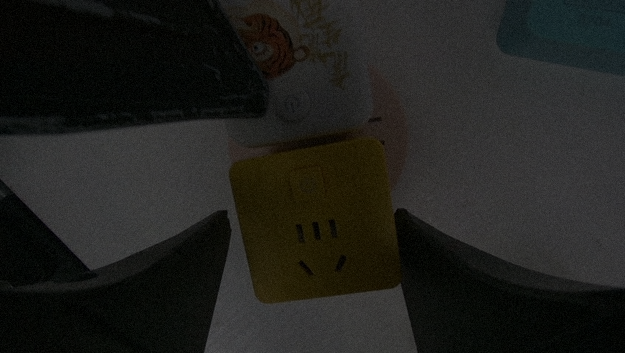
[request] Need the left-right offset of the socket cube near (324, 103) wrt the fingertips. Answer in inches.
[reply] right 0.3
